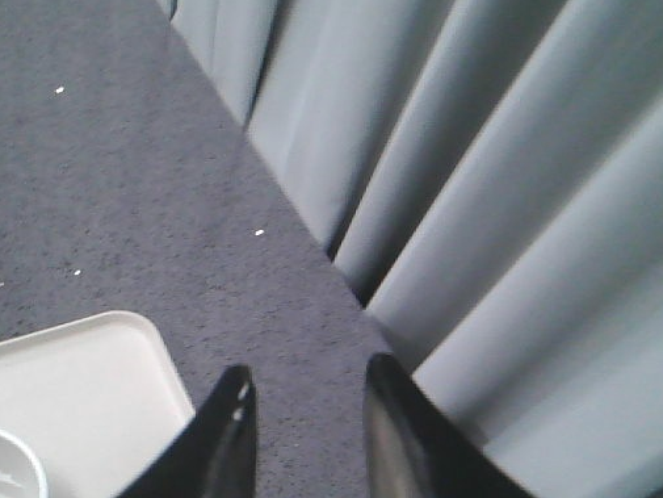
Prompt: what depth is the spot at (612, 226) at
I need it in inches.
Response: 16.8

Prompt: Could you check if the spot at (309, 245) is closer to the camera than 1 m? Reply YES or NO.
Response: YES

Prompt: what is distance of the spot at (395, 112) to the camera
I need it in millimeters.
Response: 592

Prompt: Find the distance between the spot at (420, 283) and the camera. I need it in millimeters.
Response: 599

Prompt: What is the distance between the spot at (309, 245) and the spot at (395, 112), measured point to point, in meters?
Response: 0.174

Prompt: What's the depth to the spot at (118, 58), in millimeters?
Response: 780

